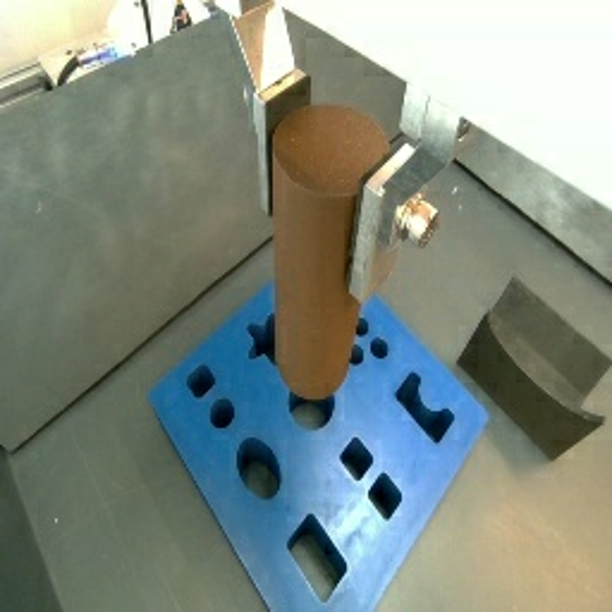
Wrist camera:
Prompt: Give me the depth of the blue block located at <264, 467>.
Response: ~0.366 metres

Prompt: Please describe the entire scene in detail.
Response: A metal gripper holds a brown cylinder upright above a blue board with cut-out holes of various shapes, including an oval, a rectangle and a star. A dark block with a curved recess lies to the right on a grey surface. Grey panels stand behind, and some indistinct items are visible in the upper left corner.

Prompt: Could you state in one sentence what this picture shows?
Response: A gripper is holding a brown cylinder over a blue board that has holes of different shapes.

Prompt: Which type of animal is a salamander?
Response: A salamander is an amphibian.

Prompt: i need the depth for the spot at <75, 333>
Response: ~0.381 metres

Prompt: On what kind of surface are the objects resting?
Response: A flat grey surface.

